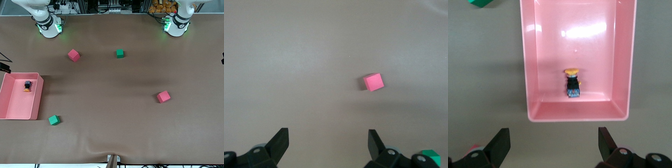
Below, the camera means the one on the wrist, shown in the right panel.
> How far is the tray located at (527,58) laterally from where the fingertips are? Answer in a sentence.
With respect to the gripper tips, the lateral displacement of the tray located at (527,58) is 7.2 cm to the left.
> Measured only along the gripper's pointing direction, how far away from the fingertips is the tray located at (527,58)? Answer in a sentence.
To be level with the tray located at (527,58), the gripper must still advance 19.8 cm.
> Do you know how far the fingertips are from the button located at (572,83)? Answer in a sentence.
The button located at (572,83) is located 25.6 cm from the end effector's fingertips.
